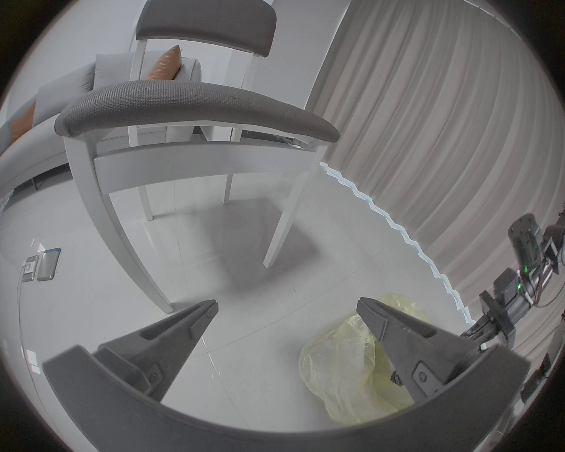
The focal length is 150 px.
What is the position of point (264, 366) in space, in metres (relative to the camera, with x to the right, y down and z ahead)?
(-0.043, 0.345, 0.295)

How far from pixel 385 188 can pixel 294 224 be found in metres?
1.016

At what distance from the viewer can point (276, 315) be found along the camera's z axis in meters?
0.405

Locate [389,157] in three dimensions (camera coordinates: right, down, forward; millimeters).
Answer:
(941, -615, 1103)

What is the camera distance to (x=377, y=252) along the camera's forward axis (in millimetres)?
789

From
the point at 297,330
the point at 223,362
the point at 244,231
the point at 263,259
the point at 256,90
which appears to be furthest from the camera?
the point at 256,90

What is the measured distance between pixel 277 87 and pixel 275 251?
186.0 cm

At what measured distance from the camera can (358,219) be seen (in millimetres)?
995

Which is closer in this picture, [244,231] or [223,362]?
[223,362]

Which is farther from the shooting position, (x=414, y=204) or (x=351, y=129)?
(x=351, y=129)

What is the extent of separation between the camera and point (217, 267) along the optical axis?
0.455 m

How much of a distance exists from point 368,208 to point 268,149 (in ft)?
4.224

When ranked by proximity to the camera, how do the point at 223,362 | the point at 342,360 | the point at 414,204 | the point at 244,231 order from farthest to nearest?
the point at 414,204
the point at 244,231
the point at 223,362
the point at 342,360

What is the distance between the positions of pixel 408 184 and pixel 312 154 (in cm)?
128.6

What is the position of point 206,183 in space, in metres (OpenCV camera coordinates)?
(-0.409, -0.236, 0.750)

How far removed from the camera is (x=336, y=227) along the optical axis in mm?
831

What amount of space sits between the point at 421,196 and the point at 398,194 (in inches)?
7.99

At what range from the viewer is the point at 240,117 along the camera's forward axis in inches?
4.79

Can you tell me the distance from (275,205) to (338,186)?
824 millimetres

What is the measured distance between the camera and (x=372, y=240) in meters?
0.862

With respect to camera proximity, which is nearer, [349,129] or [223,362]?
[223,362]

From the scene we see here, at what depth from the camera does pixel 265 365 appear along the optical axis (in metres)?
0.298

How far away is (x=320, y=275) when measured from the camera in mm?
560
